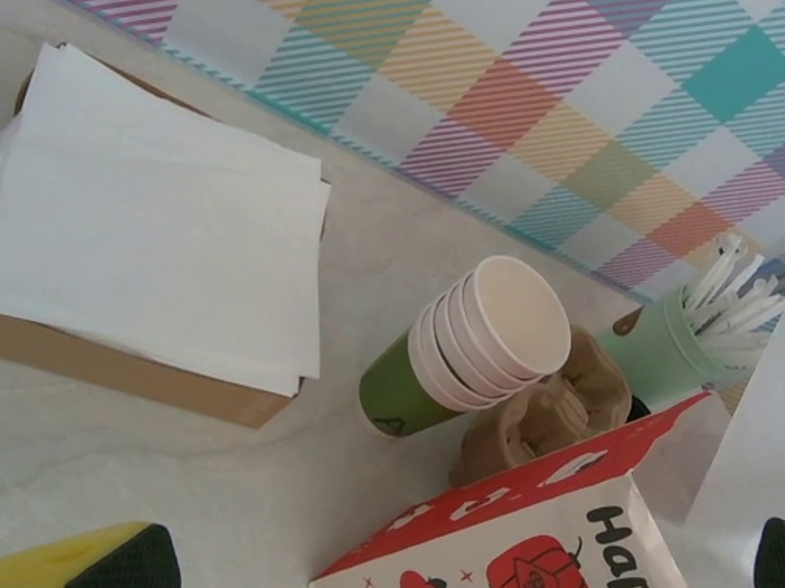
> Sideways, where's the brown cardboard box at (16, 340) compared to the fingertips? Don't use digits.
Left by twenty-four centimetres
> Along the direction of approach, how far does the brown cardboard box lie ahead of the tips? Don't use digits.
Twenty-three centimetres
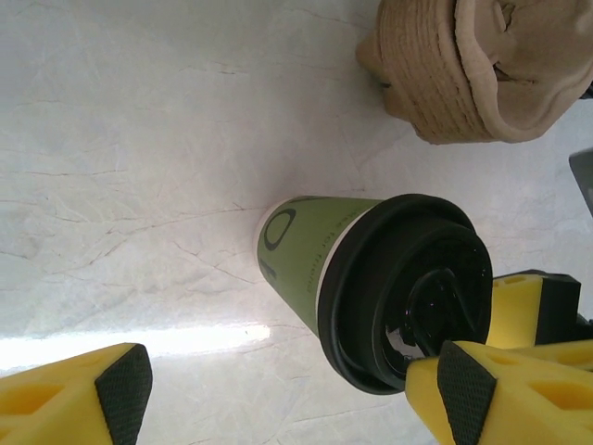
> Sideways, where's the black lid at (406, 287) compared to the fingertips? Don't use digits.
Right by four centimetres
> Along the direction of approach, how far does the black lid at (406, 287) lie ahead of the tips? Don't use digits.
Five centimetres
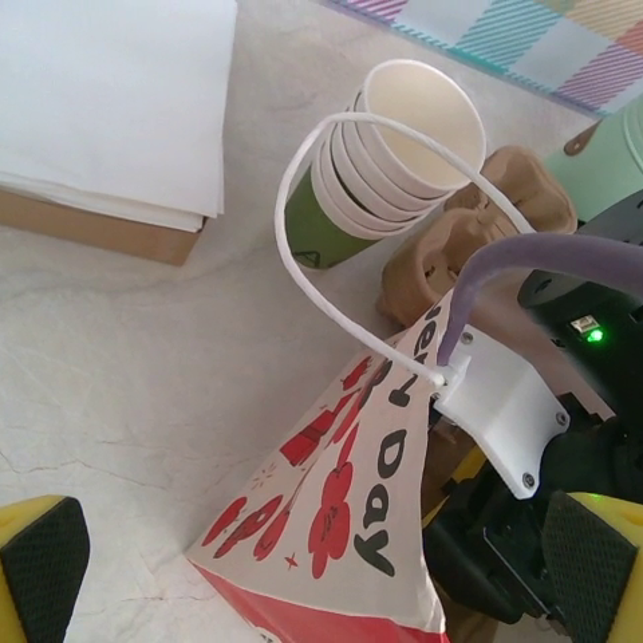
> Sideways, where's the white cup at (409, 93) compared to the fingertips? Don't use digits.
Right by six centimetres
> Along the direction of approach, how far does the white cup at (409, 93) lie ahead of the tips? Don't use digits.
Twenty-nine centimetres
